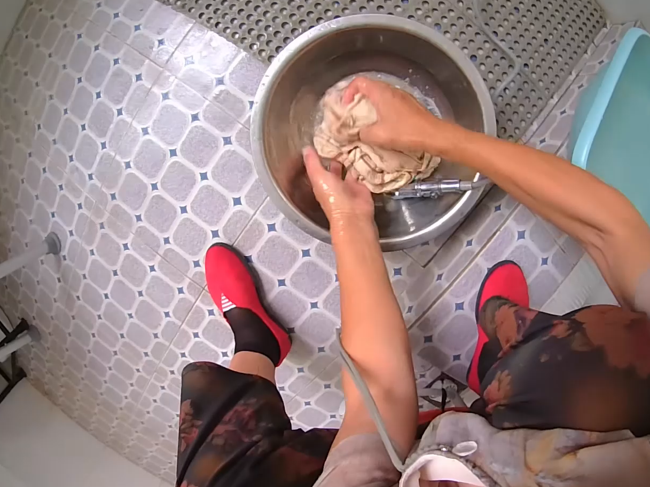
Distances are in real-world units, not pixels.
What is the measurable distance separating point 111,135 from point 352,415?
0.613m

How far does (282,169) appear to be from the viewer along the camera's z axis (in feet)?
1.546

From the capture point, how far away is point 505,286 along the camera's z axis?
0.450m

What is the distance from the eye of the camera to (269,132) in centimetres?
42.9

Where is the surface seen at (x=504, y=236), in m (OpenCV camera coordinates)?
(0.267, -0.012, 0.438)

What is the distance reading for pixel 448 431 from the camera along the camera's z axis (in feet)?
0.702

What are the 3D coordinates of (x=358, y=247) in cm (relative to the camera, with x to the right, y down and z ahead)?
(4.0, 0.5, 38.8)

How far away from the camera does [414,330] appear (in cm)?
49.5

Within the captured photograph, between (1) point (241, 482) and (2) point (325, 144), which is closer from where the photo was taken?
(1) point (241, 482)

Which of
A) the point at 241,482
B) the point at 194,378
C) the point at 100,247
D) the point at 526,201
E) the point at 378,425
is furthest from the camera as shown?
the point at 100,247

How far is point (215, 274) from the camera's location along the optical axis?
548 mm

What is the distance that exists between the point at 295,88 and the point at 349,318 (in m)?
0.318

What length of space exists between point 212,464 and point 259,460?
4.3 cm

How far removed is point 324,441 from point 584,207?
1.143 feet

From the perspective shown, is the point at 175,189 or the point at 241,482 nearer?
the point at 241,482

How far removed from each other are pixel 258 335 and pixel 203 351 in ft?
0.634

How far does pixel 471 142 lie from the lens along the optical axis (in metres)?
0.307

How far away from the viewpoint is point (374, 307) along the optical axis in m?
0.365

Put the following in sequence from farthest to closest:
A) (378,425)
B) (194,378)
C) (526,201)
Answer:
(194,378)
(526,201)
(378,425)

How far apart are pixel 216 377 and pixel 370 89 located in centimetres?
39.0

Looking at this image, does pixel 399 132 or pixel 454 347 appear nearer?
pixel 399 132

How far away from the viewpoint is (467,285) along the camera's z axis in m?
0.465

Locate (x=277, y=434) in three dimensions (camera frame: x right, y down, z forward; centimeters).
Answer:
(-4.8, 18.6, 28.0)
